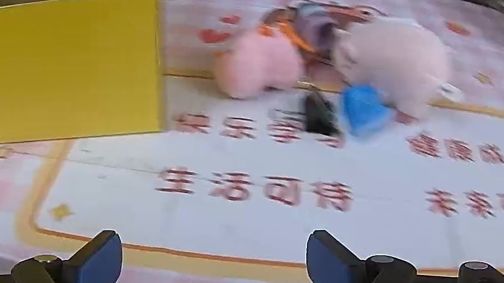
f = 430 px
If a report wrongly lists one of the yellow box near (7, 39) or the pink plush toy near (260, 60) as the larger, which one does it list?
the pink plush toy
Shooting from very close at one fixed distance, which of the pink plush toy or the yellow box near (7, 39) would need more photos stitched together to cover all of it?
the yellow box
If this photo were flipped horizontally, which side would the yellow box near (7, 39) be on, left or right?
right
